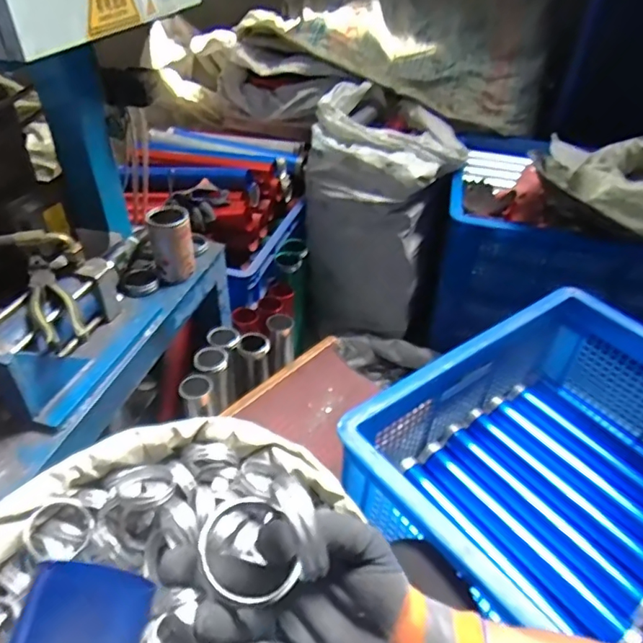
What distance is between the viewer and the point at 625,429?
0.871m

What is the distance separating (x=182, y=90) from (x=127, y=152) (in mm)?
694

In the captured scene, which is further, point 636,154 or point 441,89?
point 441,89

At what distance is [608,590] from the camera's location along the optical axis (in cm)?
68.3

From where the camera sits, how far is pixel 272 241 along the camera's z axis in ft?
3.909

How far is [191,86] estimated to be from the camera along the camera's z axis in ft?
5.214

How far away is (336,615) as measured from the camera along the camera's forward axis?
1.045ft

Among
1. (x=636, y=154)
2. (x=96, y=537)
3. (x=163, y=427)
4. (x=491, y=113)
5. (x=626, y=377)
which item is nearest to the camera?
(x=96, y=537)

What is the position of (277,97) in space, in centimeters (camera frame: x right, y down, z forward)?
(-12.0, -61.4, 140.4)

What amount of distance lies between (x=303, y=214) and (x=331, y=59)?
0.484m

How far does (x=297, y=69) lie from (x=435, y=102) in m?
0.382

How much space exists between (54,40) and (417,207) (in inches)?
34.51

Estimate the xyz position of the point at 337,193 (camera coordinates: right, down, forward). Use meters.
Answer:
(0.039, -0.309, 1.235)

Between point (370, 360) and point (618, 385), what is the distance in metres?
0.619

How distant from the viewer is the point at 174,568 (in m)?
0.290

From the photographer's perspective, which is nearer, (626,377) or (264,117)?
(626,377)

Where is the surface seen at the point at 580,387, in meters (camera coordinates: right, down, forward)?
(0.465, 0.118, 0.919)

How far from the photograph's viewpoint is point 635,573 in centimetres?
70.2

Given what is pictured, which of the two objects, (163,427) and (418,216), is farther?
(418,216)

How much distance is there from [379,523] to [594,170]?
0.808 m

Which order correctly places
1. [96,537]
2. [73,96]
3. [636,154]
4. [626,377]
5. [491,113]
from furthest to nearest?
1. [491,113]
2. [636,154]
3. [626,377]
4. [73,96]
5. [96,537]

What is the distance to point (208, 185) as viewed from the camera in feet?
3.502

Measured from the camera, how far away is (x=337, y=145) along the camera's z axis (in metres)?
1.220
